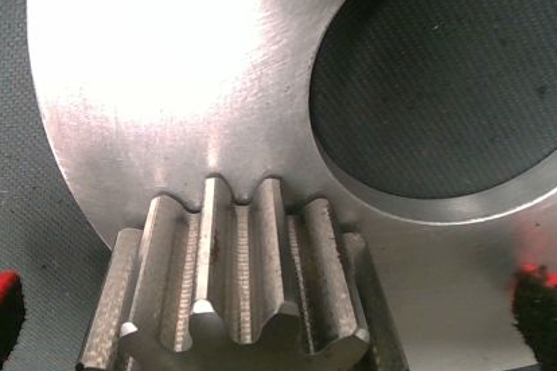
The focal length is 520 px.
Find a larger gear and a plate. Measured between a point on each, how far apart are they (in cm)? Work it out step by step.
Larger gear: at (244, 352), depth ≈ 6.8 cm
Plate: at (179, 36), depth ≈ 7.5 cm
Gap in the image plane ≈ 4.4 cm
Depth gap = 7.5 - 6.8 = 0.7 cm
Total distance = sqrt(gap in the image plane^2 + depth gap^2) = sqrt(4.4^2 + 0.7^2) = 4.5 cm
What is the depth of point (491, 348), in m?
0.106
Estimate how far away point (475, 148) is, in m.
0.090
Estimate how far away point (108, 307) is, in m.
0.076
